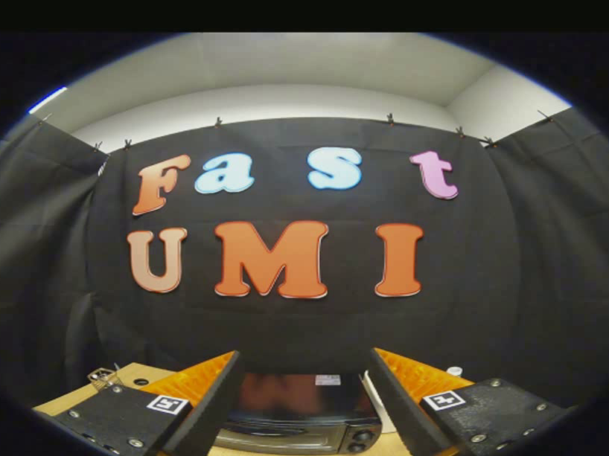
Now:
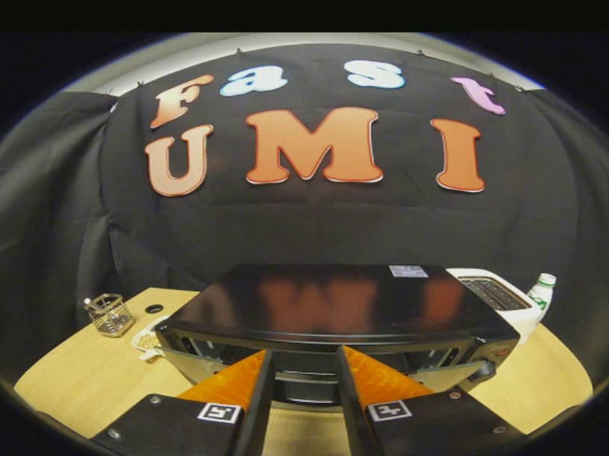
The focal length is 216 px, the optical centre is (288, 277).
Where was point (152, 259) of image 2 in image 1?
[131, 335]
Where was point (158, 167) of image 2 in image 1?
[139, 261]
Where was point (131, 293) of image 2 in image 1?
[117, 363]
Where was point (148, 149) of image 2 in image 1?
[130, 238]
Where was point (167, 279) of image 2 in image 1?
[145, 353]
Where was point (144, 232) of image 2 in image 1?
[127, 310]
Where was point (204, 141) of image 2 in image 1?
[179, 245]
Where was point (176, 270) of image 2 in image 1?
[153, 348]
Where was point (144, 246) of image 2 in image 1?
[127, 323]
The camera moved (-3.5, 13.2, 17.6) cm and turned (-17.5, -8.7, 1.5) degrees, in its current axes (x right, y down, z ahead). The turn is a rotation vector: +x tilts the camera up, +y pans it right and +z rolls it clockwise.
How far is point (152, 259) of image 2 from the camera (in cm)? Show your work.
In image 1: (131, 335)
Lens distortion: too large to triangulate
Depth by eye: about 78.0 cm
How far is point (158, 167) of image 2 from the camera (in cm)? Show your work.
In image 1: (139, 261)
Lens distortion: too large to triangulate
Depth by eye: about 60.8 cm
